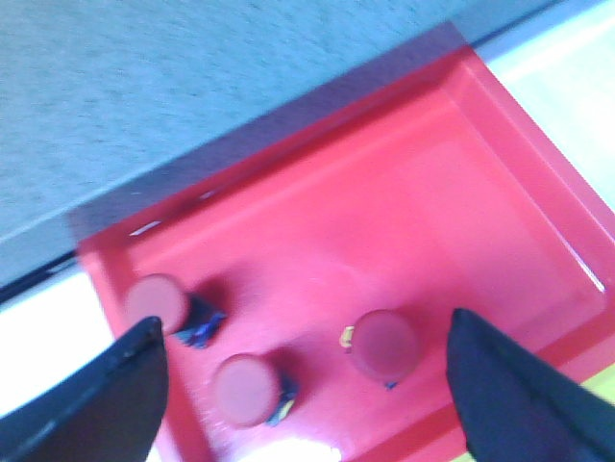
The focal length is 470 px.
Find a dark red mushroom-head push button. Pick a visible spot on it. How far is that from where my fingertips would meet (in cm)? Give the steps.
Where the fingertips would meet: at (316, 349), depth ≈ 11.7 cm
Dark red mushroom-head push button: at (381, 341), depth ≈ 25.1 cm
Forward = object depth − fingertip depth = 25.1 − 11.7 = 13.4 cm
Right of the fingertips ≈ 3.8 cm
Down from the fingertips ≈ 3.2 cm
Distance = √(forward² + right² + down²) = √(13.4² + 3.8² + 3.2²) = 14.3 cm
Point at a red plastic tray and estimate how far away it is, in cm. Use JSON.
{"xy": [426, 202], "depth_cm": 35.5}
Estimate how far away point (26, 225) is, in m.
0.276
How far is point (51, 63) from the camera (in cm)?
31.0
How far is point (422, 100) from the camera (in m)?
0.380
